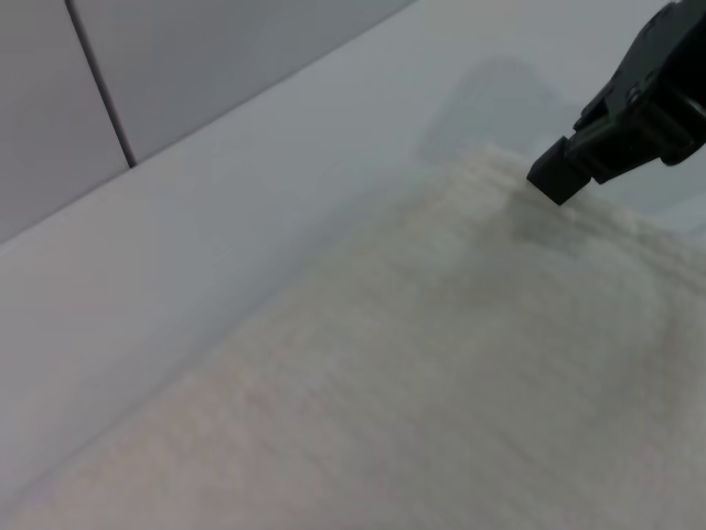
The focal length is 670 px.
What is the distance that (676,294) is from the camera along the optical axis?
0.922 feet

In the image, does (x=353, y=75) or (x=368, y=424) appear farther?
(x=353, y=75)

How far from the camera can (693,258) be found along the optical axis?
29.3 centimetres

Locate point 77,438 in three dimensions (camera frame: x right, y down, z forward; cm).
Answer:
(-10.3, 6.6, 26.2)

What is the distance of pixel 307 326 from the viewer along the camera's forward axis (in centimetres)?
28.8

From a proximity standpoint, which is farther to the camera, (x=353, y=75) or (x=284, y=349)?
(x=353, y=75)

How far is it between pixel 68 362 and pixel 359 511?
0.463 ft

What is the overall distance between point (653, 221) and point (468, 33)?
19.1 cm

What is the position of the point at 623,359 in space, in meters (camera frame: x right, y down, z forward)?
(0.108, 0.036, 0.263)

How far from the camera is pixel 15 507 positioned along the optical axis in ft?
0.801

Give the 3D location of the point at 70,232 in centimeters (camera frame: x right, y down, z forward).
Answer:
(-13.9, -1.8, 34.1)

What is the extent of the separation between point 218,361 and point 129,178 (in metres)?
0.137

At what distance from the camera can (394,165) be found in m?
0.355

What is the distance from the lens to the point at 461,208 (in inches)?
12.89

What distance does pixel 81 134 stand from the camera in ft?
1.085

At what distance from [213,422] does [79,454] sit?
0.167ft

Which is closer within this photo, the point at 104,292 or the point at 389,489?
the point at 389,489

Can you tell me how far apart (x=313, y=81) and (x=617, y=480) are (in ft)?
0.924

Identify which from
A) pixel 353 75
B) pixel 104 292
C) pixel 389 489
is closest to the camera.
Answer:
pixel 389 489

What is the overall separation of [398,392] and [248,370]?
0.062 metres

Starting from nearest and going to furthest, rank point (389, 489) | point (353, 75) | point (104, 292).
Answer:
point (389, 489)
point (104, 292)
point (353, 75)

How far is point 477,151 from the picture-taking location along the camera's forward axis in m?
0.355

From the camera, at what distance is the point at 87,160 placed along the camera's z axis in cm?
34.2
